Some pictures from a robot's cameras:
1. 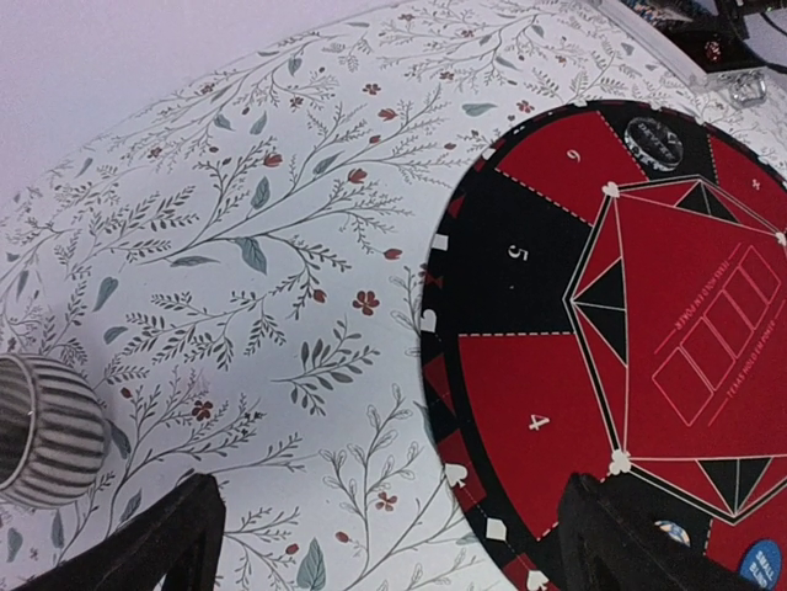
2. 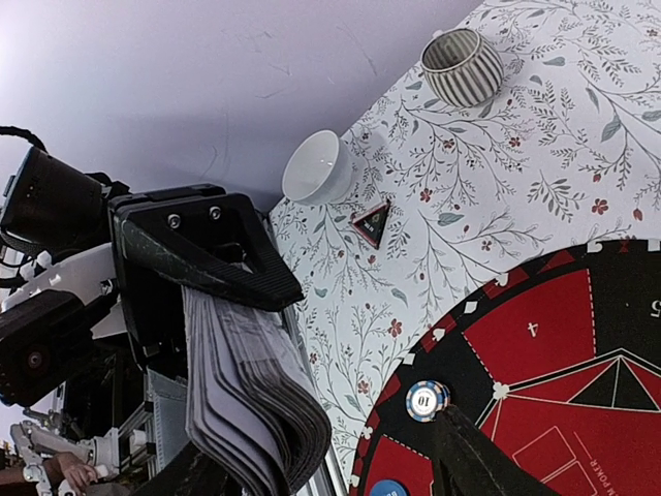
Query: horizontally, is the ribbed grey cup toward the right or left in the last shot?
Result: Right
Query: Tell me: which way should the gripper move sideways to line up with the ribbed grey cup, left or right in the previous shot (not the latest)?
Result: Left
